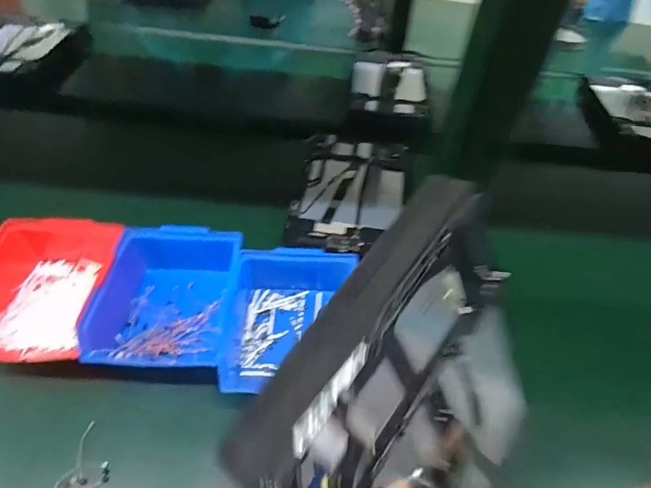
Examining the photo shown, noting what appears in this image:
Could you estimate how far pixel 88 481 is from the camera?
34.5cm

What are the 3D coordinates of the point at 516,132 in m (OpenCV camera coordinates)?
(0.572, -0.333, 1.215)

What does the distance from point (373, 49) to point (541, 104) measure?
1.828 feet

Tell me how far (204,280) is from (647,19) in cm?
133.0

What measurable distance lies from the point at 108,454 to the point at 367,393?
1.013ft

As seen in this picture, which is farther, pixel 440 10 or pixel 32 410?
pixel 440 10

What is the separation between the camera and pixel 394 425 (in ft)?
0.589

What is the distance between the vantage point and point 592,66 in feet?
3.913

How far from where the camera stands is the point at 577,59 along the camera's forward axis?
1.227m

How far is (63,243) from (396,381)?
47.0cm

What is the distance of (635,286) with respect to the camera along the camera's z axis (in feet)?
2.567

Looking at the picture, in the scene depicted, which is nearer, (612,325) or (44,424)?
(44,424)

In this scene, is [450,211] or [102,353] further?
[102,353]

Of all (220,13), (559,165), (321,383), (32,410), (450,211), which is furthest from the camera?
(220,13)

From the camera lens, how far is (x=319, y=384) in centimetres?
14.5

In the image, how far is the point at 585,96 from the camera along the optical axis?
0.850 m

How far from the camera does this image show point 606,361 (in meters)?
0.796

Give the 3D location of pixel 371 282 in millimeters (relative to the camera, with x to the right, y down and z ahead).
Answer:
(18, 15, 165)

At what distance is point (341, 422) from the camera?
0.488 ft

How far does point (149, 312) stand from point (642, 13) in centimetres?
141.5

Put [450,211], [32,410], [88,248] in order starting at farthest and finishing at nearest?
[88,248], [32,410], [450,211]

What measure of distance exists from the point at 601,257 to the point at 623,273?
60 mm

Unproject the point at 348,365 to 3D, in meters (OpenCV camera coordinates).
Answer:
(0.008, 0.043, 0.146)
